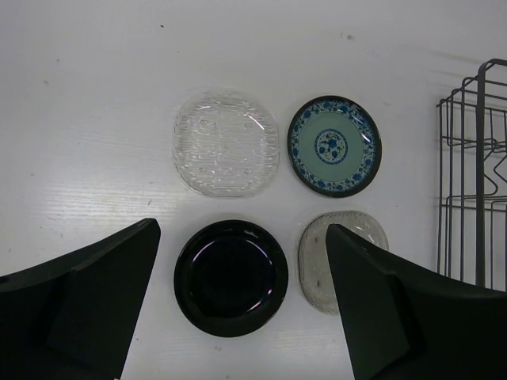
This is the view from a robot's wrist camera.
Imagine someone sliding the blue-patterned plate at x=333, y=138 over to the dish rack at x=467, y=150. Right or left, in the image?
Answer:
right
In the picture, would the black plate at x=231, y=272 be moved right or left to get to the blue-patterned plate at x=333, y=138?
Answer:
right
Direction in the image for moving the dish rack at x=467, y=150 to the black plate at x=231, y=272? Answer up or down.
Answer:
down
Is the black plate at x=231, y=272 narrow enough to go between the gripper's fingers at their full opening of 0.1 m? True or false?
Answer:
false
Compared to the black plate at x=231, y=272, which way vertically is the blue-patterned plate at x=333, y=138 in the image, down or up?
Answer:
up
